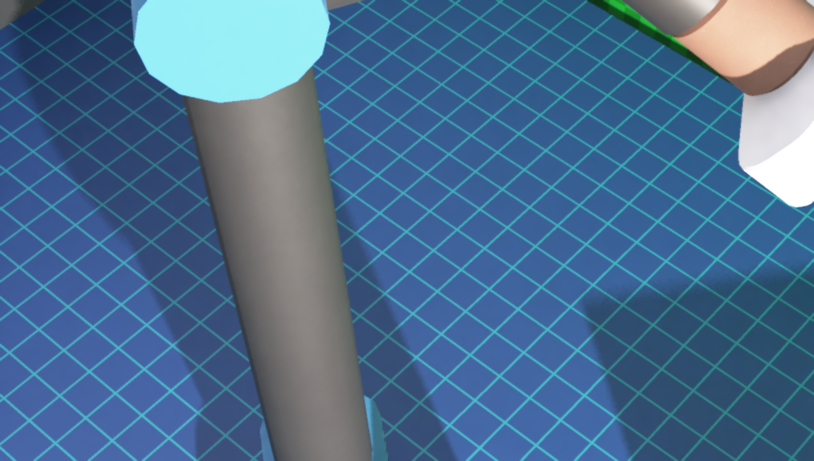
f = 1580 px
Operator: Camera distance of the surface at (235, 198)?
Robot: It's about 0.554 m away.
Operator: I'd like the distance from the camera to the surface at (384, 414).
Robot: About 0.903 m.
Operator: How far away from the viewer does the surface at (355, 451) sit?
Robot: Somewhere near 0.702 m.
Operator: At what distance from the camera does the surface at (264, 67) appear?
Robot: About 0.489 m from the camera.
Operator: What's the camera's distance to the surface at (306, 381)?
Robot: I'd estimate 0.644 m.
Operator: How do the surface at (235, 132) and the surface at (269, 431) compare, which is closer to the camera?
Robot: the surface at (235, 132)
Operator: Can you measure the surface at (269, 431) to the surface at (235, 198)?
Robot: Roughly 0.175 m in a straight line.
